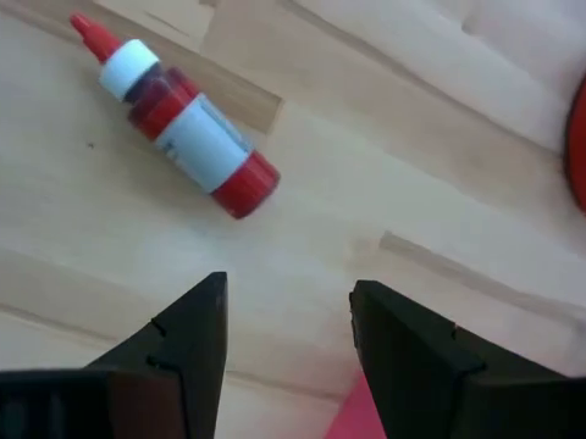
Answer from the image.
| camera depth of the surface at (564, 223) | 317 mm. |
| camera depth of the surface at (236, 104) | 217 mm. |
| camera depth of the surface at (548, 227) | 312 mm. |
| camera depth of the surface at (462, 107) | 267 mm. |
| camera depth of the surface at (206, 182) | 191 mm. |
| camera depth of the surface at (332, 199) | 248 mm. |
| Distance (the surface at (236, 104), the surface at (462, 107)) | 150 mm. |
| the surface at (361, 49) distance from viewpoint | 236 mm. |
